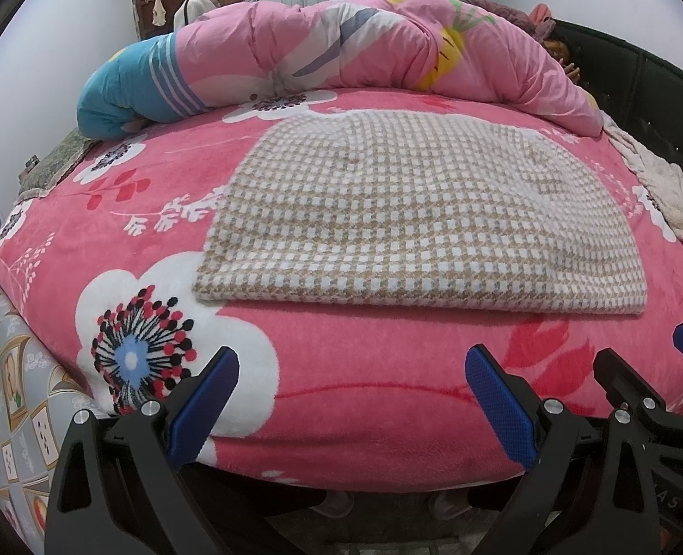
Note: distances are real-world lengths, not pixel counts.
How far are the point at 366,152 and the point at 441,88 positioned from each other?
0.454 metres

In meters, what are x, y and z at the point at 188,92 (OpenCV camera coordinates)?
(-0.348, -0.410, 0.470)

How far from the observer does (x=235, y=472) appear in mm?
173

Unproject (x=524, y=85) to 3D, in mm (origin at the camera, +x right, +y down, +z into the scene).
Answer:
(444, -471, 469)

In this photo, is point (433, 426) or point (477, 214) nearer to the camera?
point (433, 426)

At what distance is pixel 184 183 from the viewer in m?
0.328

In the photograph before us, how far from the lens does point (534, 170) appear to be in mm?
255

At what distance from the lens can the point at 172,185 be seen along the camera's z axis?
12.99 inches

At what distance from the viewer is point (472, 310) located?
0.646ft

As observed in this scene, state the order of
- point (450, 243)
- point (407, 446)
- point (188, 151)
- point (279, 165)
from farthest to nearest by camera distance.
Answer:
point (188, 151)
point (279, 165)
point (450, 243)
point (407, 446)

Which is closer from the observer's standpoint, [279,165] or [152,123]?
[279,165]

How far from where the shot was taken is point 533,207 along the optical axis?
207 mm

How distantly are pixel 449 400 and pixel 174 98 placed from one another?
736mm

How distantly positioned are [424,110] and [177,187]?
1.486 feet

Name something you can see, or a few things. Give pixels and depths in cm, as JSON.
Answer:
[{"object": "pink flowered bed cover", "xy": [351, 393], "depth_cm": 17.2}, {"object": "rolled pink quilt", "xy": [351, 55], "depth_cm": 48.2}]

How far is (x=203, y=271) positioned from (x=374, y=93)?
0.547 metres

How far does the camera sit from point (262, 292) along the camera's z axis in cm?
20.2

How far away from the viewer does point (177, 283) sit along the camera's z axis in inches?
8.65
